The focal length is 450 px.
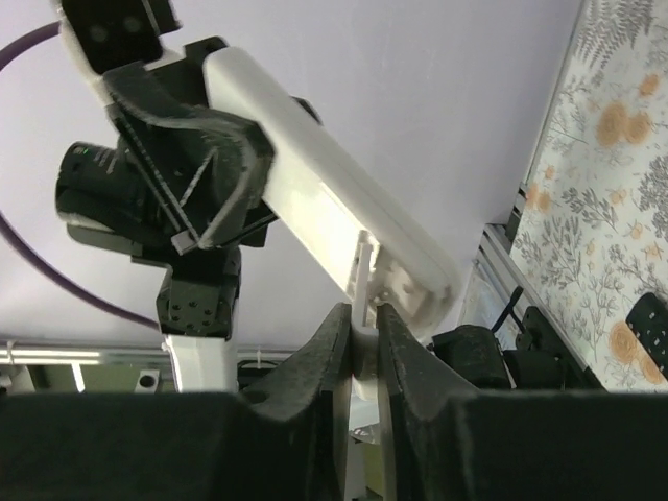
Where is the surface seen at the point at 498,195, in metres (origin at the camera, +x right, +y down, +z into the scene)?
(0.272, -0.090, 0.727)

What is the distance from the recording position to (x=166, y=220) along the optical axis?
0.326 m

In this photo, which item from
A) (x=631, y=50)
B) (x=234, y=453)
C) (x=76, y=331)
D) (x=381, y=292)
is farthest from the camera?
(x=76, y=331)

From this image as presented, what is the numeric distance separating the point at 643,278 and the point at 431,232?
395 mm

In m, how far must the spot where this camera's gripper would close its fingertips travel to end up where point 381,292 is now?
0.009

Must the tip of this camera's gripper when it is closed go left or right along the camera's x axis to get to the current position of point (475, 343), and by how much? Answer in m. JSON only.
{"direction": "right", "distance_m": 0.143}

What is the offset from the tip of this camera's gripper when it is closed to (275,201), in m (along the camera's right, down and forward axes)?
(-0.035, -0.040, 0.045)

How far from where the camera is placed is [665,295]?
0.360 meters

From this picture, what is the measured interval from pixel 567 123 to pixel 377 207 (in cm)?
48.5

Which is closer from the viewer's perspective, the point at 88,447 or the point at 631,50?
the point at 88,447

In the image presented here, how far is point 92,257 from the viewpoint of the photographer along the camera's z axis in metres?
0.766

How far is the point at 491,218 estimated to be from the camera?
2.460 feet

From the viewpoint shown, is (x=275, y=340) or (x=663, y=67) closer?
(x=663, y=67)

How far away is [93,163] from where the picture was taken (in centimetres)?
30.0

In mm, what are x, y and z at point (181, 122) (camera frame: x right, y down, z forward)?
(-65, -55, 198)

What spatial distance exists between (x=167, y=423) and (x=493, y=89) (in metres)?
0.700

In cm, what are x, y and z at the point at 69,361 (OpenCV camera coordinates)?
(-47.1, 19.9, 83.5)

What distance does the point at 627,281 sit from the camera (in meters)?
0.406

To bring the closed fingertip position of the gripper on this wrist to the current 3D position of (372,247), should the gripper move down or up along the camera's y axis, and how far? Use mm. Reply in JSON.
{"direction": "up", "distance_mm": 21}

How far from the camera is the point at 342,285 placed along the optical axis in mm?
178

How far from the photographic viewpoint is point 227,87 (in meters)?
0.175

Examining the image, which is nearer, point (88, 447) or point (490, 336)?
point (88, 447)

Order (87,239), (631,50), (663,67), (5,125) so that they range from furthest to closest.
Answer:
(5,125) > (631,50) > (663,67) > (87,239)

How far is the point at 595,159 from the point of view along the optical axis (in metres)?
0.466

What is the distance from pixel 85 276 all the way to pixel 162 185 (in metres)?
0.646

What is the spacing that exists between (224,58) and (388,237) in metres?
0.097

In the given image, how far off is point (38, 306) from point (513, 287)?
789 millimetres
